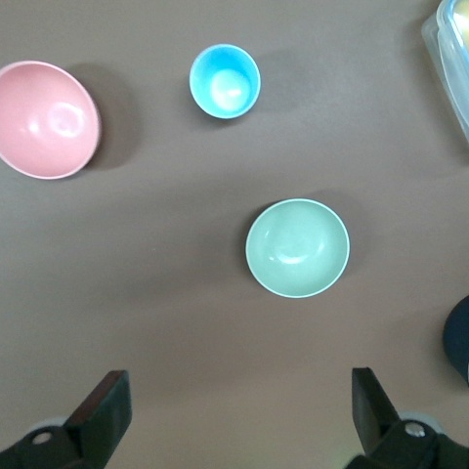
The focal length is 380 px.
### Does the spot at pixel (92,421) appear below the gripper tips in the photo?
yes

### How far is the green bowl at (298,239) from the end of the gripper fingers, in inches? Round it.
approx. 15 inches

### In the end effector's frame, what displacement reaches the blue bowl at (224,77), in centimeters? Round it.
4 centimeters to the left, 23 centimeters up, 35 centimeters forward

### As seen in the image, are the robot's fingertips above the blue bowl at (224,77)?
no

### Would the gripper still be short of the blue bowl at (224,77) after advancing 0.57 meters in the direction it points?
no

